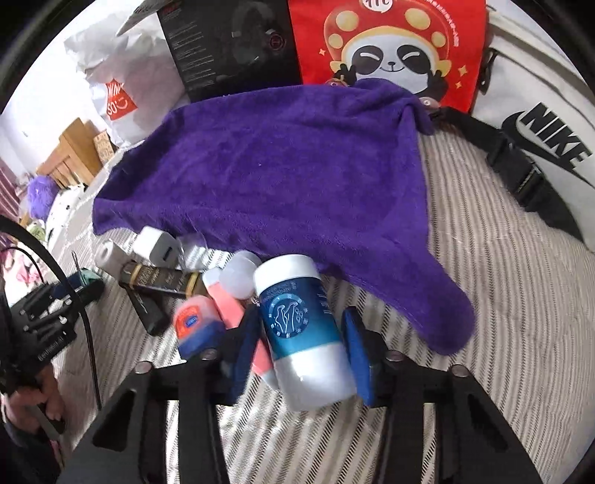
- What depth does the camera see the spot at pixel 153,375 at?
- 6.1cm
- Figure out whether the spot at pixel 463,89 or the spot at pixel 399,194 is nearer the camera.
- the spot at pixel 399,194
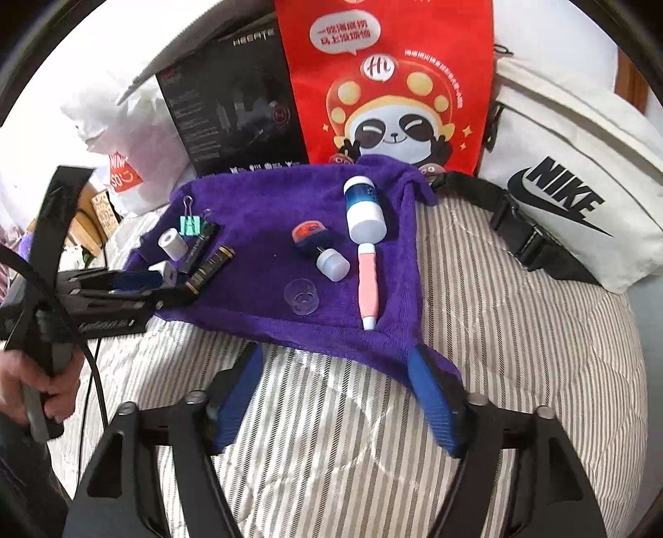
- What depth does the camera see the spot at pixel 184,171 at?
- 36.7cm
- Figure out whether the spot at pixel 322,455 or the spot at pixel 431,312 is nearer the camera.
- the spot at pixel 322,455
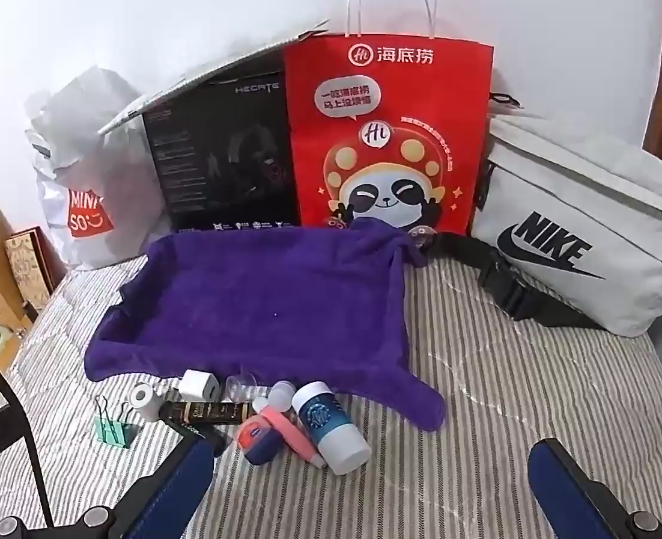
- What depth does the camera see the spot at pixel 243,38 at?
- 46.0cm
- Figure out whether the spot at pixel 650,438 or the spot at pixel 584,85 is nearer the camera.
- the spot at pixel 650,438
